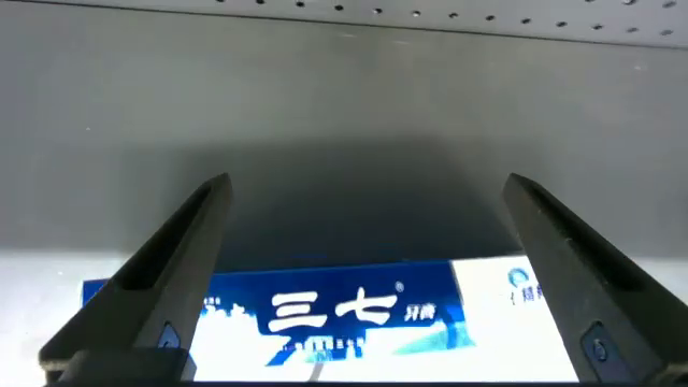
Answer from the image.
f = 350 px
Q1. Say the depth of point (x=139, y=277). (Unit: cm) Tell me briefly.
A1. In this image, the depth of point (x=139, y=277) is roughly 8.3cm.

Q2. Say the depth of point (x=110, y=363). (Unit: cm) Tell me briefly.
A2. In this image, the depth of point (x=110, y=363) is roughly 6.1cm.

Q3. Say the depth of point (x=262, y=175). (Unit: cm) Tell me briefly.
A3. In this image, the depth of point (x=262, y=175) is roughly 21.2cm.

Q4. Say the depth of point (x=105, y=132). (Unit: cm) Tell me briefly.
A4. In this image, the depth of point (x=105, y=132) is roughly 20.8cm.

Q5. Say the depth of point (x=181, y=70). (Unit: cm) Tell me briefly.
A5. In this image, the depth of point (x=181, y=70) is roughly 21.6cm.

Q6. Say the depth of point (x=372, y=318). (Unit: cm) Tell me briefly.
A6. In this image, the depth of point (x=372, y=318) is roughly 14.9cm.

